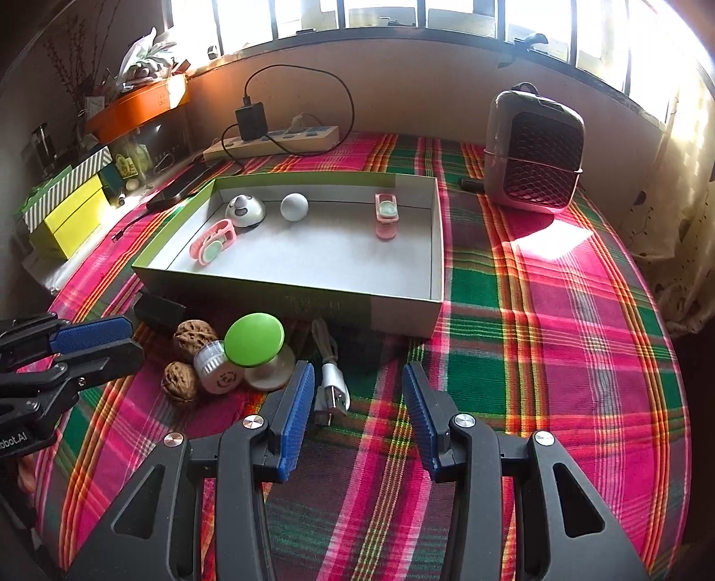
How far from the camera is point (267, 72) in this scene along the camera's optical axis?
387 millimetres

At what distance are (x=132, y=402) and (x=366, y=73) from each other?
0.56 meters

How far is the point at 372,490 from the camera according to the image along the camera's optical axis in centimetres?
10.8

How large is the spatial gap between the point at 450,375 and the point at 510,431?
49 millimetres

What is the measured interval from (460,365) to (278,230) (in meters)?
0.19

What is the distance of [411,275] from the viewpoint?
196 mm

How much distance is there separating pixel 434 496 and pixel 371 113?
21.46 inches

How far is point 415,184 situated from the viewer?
9.12 inches

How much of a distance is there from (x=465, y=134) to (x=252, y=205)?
402 millimetres

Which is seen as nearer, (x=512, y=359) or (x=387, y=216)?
(x=512, y=359)

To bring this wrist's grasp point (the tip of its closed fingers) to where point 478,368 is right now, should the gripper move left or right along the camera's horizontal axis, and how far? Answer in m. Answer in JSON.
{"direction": "right", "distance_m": 0.071}

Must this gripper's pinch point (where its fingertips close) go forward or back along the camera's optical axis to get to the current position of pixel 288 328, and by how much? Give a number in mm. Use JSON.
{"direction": "forward", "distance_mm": 43}

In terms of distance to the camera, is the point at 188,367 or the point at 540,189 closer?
the point at 188,367

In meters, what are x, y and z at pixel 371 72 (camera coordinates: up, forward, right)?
(0.402, 0.363, 0.028)

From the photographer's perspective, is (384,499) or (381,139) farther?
(381,139)

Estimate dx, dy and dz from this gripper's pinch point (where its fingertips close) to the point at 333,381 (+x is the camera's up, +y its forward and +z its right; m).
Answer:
(-0.003, 0.001, -0.012)

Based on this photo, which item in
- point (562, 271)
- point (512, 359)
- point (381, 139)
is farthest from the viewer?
point (381, 139)

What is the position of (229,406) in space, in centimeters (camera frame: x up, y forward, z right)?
(-6.2, 13.9, -7.3)

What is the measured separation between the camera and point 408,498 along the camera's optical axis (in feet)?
0.34

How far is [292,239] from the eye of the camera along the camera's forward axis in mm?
231

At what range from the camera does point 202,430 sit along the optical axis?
12.8 centimetres

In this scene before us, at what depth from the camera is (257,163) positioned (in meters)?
0.38

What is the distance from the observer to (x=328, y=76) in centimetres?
38.4

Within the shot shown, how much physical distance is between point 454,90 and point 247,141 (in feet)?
1.24

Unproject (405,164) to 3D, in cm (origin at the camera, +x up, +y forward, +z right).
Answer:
(18.4, 33.9, 6.7)

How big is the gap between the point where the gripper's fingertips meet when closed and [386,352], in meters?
0.03

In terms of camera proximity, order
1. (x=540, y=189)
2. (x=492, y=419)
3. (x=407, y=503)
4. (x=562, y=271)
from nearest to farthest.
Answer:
(x=407, y=503) < (x=492, y=419) < (x=562, y=271) < (x=540, y=189)
